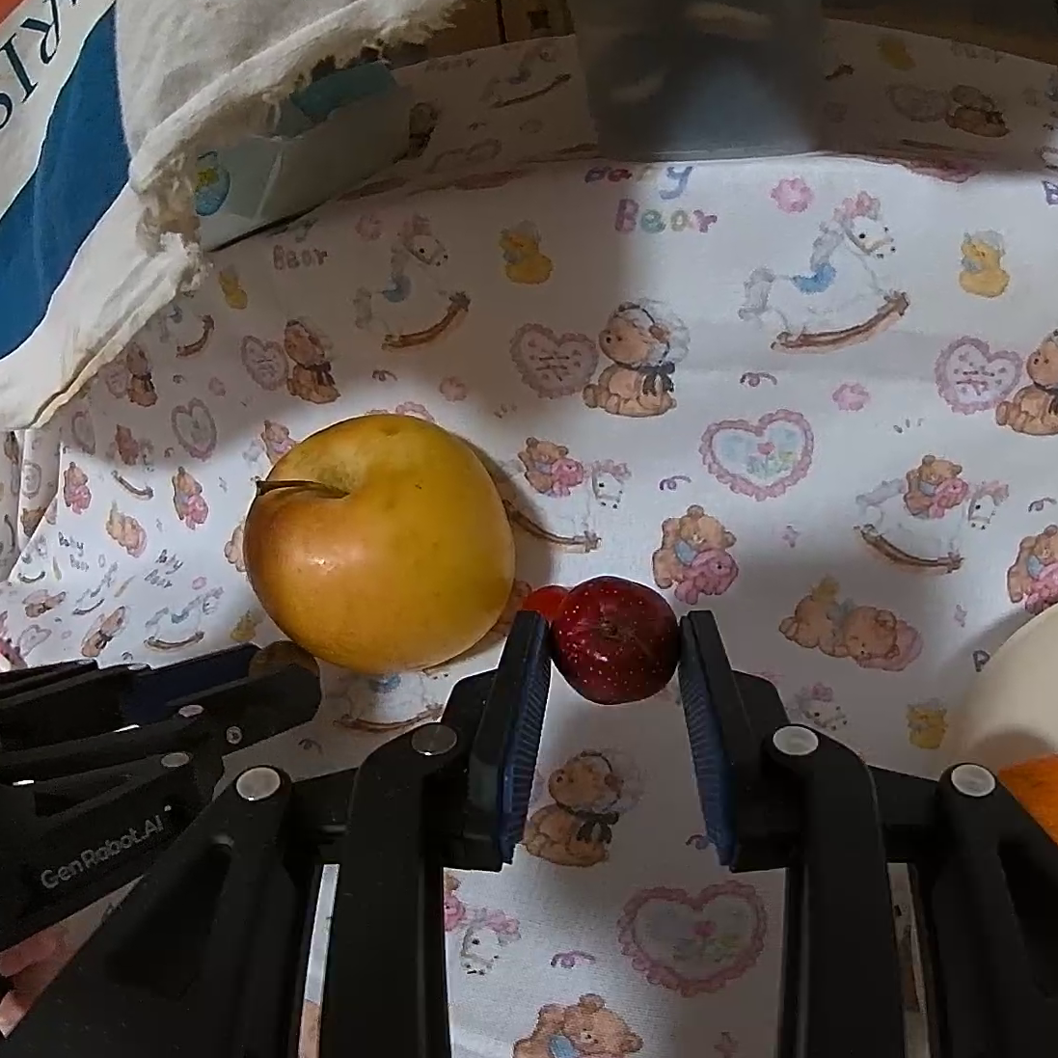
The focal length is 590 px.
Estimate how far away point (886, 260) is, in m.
0.141
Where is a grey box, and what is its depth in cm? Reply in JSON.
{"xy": [701, 56], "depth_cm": 13.6}
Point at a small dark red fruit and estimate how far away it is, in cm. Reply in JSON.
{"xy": [614, 639], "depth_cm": 11.4}
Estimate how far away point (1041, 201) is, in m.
0.119
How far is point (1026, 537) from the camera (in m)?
0.174
